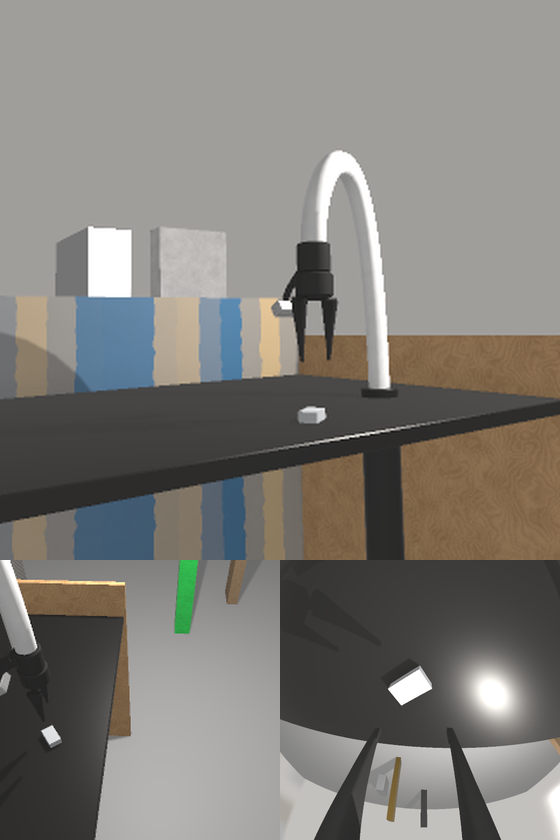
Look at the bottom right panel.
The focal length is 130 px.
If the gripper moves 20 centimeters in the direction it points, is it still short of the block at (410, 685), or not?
No

